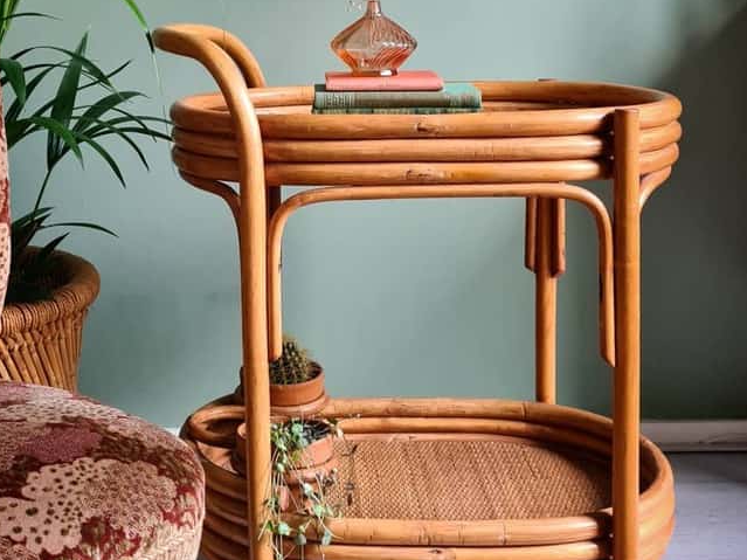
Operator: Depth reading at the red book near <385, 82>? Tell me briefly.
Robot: 2.20 m, roughly.
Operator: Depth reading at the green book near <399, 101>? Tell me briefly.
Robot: 2.15 m, roughly.
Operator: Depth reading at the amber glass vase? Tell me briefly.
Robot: 2.35 m, roughly.
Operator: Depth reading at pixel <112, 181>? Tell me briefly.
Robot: 2.96 m, roughly.
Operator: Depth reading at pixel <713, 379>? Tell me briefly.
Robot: 3.00 m, roughly.
